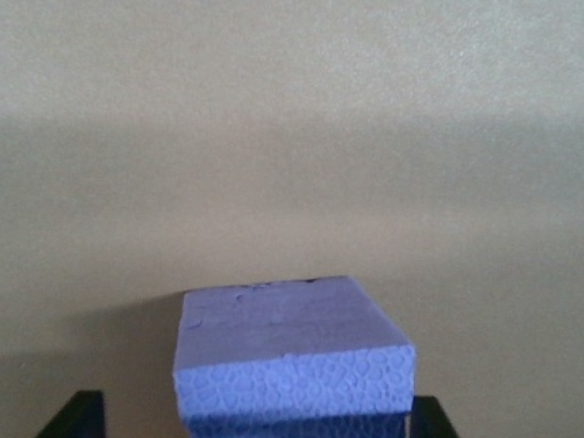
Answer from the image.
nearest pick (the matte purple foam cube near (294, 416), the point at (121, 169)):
The matte purple foam cube near (294, 416)
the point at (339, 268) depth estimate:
18.3cm
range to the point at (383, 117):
17.4cm
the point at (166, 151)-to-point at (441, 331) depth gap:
2.7cm
